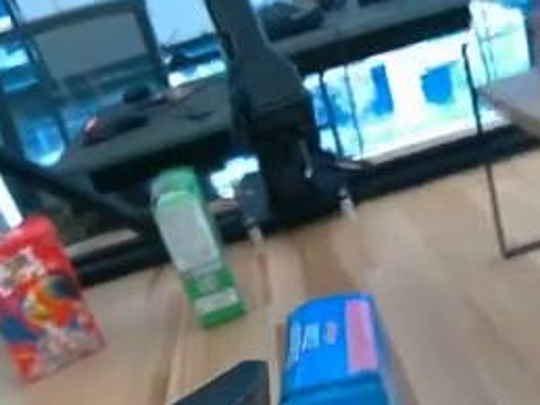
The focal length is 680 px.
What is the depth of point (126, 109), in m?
1.419
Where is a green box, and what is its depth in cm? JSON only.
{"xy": [182, 216], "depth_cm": 55.4}
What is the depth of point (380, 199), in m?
0.779
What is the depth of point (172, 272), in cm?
74.6
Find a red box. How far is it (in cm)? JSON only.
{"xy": [15, 259], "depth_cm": 56.1}
